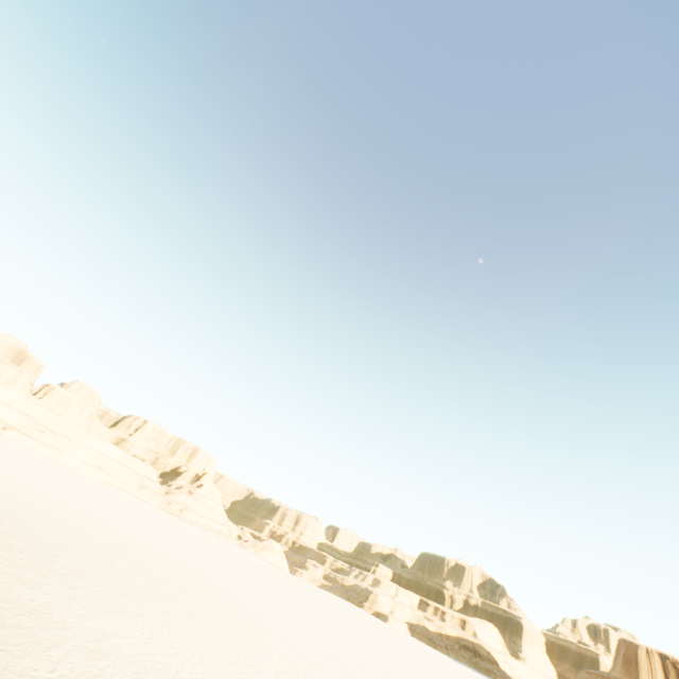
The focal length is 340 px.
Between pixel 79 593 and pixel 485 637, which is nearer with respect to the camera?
pixel 79 593

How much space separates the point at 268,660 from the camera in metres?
14.7

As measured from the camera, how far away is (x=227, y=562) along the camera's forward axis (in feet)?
147

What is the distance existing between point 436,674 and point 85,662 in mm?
45137

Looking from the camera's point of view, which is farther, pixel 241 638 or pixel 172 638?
pixel 241 638

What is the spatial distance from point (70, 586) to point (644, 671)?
8628 cm

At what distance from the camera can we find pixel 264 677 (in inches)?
498

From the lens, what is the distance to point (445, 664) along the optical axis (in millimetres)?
54406

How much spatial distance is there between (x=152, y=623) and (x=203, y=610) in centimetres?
594

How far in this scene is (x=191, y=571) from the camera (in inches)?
1034

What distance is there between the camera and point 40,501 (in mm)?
24266

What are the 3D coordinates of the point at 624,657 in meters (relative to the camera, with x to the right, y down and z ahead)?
(48.11, 53.67, 57.34)

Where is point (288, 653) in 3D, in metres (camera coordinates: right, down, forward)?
(-2.62, 15.97, 17.30)

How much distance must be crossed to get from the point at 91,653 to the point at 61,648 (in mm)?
809

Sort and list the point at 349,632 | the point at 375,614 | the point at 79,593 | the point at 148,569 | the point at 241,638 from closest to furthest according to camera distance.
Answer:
1. the point at 79,593
2. the point at 241,638
3. the point at 148,569
4. the point at 349,632
5. the point at 375,614

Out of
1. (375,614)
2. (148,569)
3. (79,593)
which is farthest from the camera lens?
(375,614)

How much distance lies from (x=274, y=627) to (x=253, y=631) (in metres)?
4.29

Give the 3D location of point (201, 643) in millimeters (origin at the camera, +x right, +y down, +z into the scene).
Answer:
(-5238, 11499, 12844)

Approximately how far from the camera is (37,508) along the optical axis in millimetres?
21484

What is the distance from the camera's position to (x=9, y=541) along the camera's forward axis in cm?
1344

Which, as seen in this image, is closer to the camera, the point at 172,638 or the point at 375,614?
the point at 172,638

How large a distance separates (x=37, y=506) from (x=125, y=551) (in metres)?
6.46

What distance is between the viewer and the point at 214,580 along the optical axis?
2717 centimetres
